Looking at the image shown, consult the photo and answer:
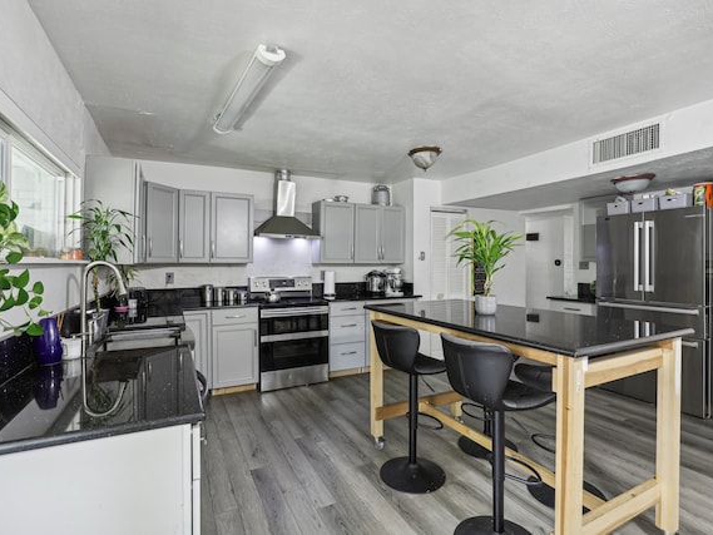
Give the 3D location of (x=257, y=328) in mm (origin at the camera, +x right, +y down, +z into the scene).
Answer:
(-1042, 647, 3970)

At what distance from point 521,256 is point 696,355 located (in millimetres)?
2641

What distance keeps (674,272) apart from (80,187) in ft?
15.9

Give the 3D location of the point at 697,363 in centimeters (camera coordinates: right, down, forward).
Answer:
(299, 85, 333)

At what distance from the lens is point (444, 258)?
5.22 metres

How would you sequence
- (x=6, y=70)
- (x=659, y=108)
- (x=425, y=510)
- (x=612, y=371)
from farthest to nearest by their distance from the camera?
(x=659, y=108) > (x=425, y=510) > (x=612, y=371) > (x=6, y=70)

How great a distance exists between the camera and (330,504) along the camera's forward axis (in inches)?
83.1

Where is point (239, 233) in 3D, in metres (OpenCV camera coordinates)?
(-1.31, -0.38, 4.24)

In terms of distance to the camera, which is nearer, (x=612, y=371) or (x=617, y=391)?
(x=612, y=371)

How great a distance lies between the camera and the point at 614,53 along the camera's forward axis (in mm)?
2034

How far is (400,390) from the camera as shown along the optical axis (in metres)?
3.95

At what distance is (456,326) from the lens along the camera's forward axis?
6.82 ft

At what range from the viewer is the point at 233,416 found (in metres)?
3.30

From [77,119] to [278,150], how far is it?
1694 millimetres

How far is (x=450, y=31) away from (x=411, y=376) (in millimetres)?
1970

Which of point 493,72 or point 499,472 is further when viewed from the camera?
point 493,72

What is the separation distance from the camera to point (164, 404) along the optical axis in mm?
1182

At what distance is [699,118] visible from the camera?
2641mm

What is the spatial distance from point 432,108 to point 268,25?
136 centimetres

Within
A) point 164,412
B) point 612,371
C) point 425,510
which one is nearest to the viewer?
point 164,412

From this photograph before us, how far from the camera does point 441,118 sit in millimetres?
2958

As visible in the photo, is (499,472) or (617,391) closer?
(499,472)

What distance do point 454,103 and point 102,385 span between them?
8.60ft
